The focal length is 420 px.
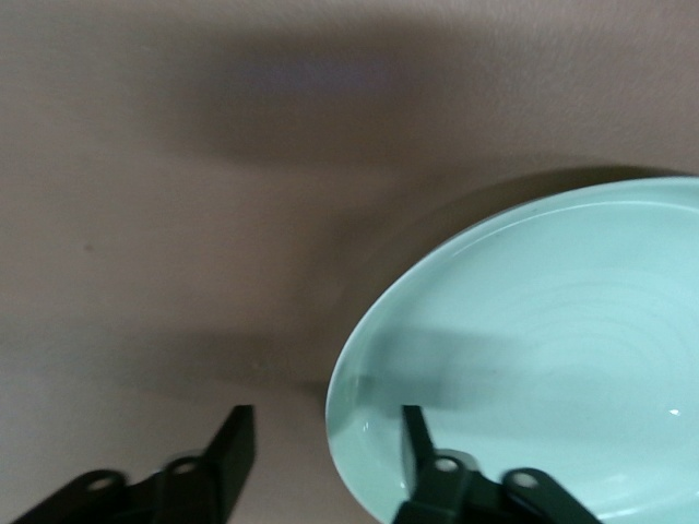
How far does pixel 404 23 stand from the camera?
0.11 m

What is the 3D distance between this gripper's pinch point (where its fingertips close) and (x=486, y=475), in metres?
0.08

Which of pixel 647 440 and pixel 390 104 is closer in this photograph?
pixel 390 104

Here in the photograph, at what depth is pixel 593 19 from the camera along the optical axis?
10.5 centimetres

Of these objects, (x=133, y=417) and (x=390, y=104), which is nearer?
(x=390, y=104)

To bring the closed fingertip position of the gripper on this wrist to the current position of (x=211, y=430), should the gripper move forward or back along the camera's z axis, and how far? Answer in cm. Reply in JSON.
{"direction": "forward", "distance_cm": 2.4}

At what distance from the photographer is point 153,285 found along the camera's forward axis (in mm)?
152

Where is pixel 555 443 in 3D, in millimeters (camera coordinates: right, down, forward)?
(84, 74, 175)

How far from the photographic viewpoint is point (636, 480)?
0.18 meters

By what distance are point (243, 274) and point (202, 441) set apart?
9.5 centimetres

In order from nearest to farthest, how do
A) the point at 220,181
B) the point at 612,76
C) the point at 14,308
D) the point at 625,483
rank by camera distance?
the point at 612,76, the point at 220,181, the point at 14,308, the point at 625,483

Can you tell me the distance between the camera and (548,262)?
13.5cm

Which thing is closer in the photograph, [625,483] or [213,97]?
[213,97]

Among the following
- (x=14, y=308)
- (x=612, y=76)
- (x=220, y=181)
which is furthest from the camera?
(x=14, y=308)

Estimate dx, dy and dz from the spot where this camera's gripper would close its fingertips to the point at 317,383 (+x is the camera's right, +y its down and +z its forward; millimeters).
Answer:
(-4, -15, 7)

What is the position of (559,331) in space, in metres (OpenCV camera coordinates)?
(0.073, 0.023, 0.148)

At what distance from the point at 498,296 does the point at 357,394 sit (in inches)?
2.54

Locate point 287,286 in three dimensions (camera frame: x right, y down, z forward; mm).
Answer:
(-23, 7, 149)

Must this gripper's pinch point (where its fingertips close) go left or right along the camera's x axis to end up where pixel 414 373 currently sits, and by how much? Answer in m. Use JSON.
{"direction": "right", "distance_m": 0.034}

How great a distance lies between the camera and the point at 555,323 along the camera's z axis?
0.15 meters

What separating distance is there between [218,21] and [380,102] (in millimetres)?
47

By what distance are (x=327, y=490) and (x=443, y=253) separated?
0.14 metres

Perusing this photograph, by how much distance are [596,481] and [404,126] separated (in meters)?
0.17

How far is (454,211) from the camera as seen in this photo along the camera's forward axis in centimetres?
13.2

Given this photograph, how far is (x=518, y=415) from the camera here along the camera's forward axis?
0.17 m

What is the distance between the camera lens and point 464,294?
0.14 meters
